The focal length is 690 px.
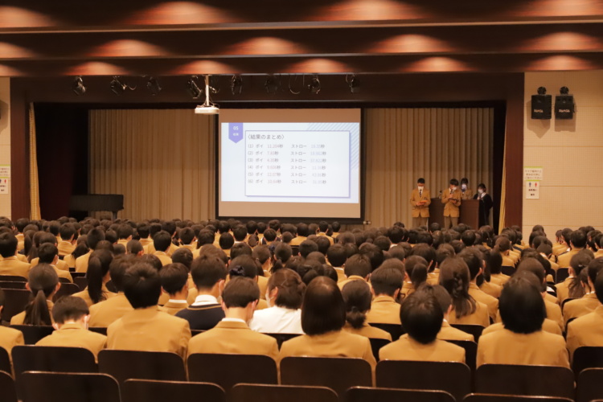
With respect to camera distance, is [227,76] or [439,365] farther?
[227,76]

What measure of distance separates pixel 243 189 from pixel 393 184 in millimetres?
3885

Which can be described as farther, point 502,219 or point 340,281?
point 502,219

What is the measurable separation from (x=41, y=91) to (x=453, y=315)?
12.5 meters

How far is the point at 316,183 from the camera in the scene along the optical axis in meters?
15.4

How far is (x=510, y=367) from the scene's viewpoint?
2832mm

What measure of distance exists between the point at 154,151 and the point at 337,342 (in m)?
15.7

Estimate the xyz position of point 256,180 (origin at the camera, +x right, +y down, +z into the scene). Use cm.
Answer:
(-103, -46, 1552)

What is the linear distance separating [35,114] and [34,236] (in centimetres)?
883

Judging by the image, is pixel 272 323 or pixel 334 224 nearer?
pixel 272 323

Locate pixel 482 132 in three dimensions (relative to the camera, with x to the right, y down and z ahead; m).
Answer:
(4.42, -1.68, 16.77)

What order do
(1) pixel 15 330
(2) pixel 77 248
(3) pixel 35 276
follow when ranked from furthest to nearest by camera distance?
1. (2) pixel 77 248
2. (3) pixel 35 276
3. (1) pixel 15 330

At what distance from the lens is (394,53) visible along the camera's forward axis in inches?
379

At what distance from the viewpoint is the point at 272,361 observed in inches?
112

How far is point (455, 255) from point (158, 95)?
9959mm

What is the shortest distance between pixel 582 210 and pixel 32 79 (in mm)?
11502

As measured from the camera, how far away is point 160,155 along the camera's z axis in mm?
18031

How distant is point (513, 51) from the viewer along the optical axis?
9602 mm

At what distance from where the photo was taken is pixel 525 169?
42.8 feet

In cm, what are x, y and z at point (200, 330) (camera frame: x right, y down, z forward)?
(-55, 71, 376)

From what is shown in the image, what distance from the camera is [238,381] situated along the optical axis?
9.50ft

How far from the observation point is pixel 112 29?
7965 millimetres

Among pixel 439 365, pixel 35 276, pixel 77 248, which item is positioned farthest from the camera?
pixel 77 248
